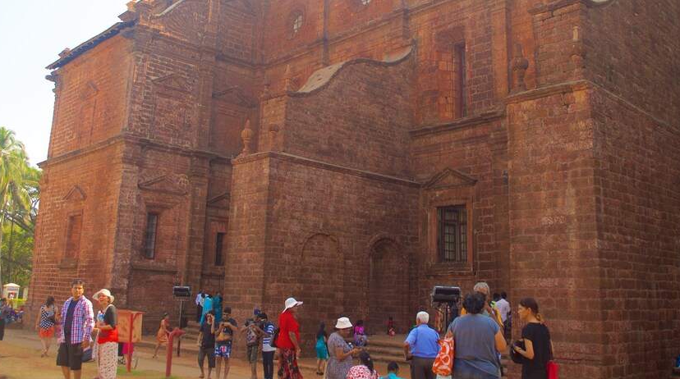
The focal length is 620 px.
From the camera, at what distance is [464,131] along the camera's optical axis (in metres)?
17.2

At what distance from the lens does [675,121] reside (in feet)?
43.5

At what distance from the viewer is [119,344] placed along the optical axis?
13.4 meters

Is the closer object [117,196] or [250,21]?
[117,196]

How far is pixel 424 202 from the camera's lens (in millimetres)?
18063

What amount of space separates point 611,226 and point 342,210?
758 centimetres

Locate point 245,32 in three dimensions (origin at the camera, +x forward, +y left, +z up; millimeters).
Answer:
(24263, 3704, 6197)

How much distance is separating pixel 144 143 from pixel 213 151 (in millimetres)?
2715

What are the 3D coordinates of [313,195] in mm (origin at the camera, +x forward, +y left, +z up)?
(15867, 682, -155)

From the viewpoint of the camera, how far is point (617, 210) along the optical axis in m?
10.6

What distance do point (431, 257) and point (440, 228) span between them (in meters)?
0.88

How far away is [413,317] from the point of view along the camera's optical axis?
683 inches

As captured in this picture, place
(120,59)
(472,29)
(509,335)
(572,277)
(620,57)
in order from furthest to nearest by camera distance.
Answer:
(120,59) > (472,29) > (509,335) > (620,57) > (572,277)

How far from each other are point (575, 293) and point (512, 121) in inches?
130

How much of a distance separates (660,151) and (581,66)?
2.91 metres

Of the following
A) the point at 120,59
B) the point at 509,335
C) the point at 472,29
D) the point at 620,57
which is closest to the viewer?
the point at 620,57

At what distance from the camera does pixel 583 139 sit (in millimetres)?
10337

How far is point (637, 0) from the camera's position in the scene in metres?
12.6

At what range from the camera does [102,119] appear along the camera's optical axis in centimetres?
2219

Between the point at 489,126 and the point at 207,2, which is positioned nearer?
the point at 489,126

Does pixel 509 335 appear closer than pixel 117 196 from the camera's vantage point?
Yes

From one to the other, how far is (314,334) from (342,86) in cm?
668

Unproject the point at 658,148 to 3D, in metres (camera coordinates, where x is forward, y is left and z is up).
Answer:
(12.08, -6.18, 0.81)
